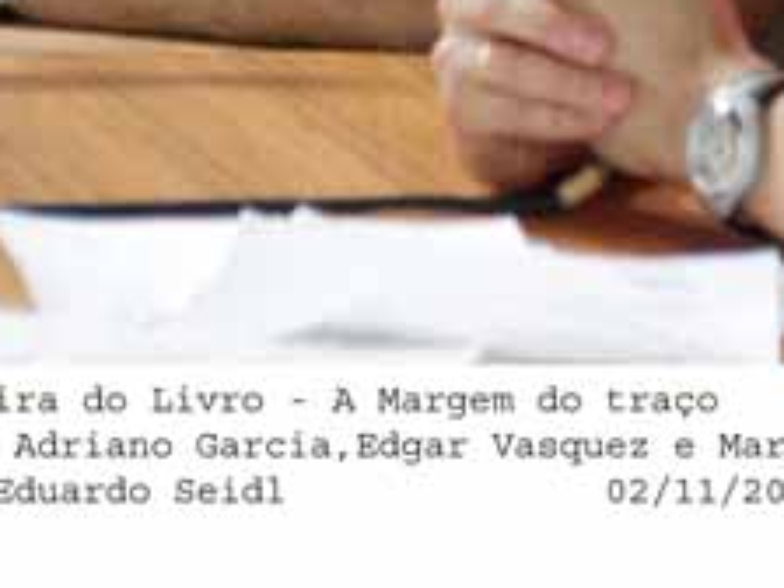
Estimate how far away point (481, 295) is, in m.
1.977
